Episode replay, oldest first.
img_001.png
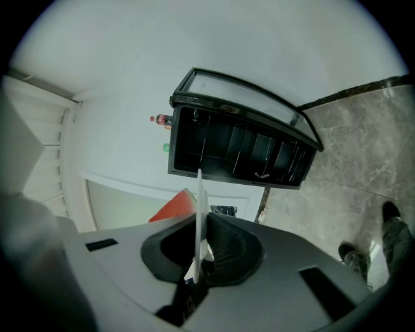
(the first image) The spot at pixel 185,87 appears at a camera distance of three hundred eighty-nine millimetres.
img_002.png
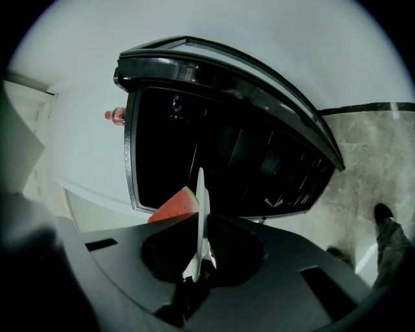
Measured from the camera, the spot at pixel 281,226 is seven hundred twenty millimetres away.
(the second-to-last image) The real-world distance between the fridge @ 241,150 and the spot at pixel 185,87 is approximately six hundred fifty-three millimetres.
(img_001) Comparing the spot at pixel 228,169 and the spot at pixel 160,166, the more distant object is the spot at pixel 160,166.
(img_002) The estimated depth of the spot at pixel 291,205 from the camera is four hundred eighty-two millimetres.
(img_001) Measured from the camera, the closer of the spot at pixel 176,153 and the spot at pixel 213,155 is the spot at pixel 176,153.
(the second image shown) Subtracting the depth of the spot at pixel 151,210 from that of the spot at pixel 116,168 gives two hundred fifty millimetres.
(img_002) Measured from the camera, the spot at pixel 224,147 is five hundred forty-nine millimetres away.
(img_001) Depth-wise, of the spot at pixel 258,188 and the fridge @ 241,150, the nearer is the fridge @ 241,150.
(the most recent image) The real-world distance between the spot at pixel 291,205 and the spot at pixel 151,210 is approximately seven hundred fifty-three millimetres.
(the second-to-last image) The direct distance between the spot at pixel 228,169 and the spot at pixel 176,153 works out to three hundred sixty-four millimetres.
